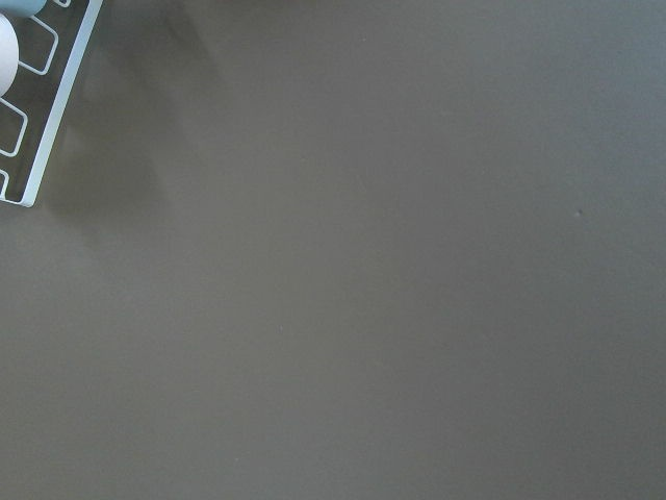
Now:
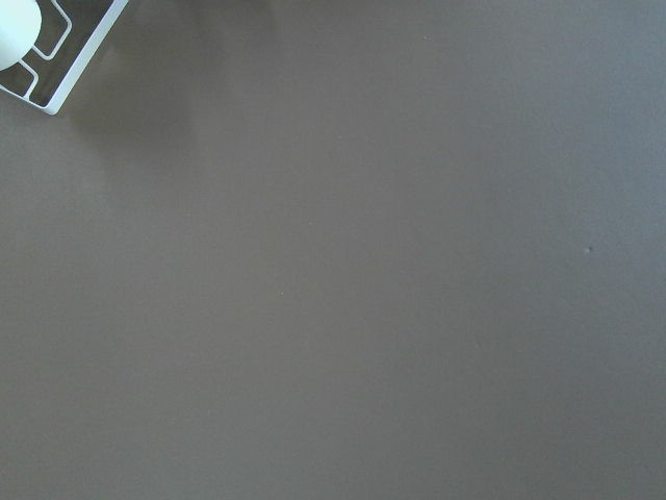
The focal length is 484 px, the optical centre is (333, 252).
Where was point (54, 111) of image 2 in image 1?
[31, 203]
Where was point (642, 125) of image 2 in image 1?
[606, 71]
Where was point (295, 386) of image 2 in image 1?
[312, 418]
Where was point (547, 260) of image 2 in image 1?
[538, 234]
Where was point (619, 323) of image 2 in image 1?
[628, 282]
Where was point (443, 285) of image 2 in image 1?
[437, 284]
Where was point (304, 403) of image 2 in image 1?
[325, 432]
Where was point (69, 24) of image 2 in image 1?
[24, 118]
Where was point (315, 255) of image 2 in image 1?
[304, 283]
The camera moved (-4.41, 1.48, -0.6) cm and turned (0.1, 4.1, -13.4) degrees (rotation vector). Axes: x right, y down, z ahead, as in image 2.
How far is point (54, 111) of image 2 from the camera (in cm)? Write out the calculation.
Match in image 1: (31, 203)
Lens distortion: small
Without the rotation = (31, 203) rotated by (-0.1, -4.1, 13.4) degrees = (2, 125)
Shift in x = 2 − 54 = -52 px
Pixels from centre = 2 − 333 = -331 px
Depth = (focal length × move right − pixels from centre × move ahead) / shift = (484 × (-4.41) − (-331) × (-0.6)) / (-52) = (-2134.44 − 198.6) / (-52) = -2333.04 / (-52) = 44.9 cm
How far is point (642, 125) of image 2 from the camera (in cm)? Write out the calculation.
Match in image 1: (606, 71)
Lens distortion: small
Without the rotation = (606, 71) rotated by (-0.1, -4.1, 13.4) degrees = (595, 141)
Shift in x = 595 − 642 = -47 px
Pixels from centre = 595 − 333 = 262 px
Depth = (focal length × move right − pixels from centre × move ahead) / shift = (484 × (-4.41) − 262 × (-0.6)) / (-47) = (-2134.44 − (-157.2)) / (-47) = -1977.24 / (-47) = 42.1 cm
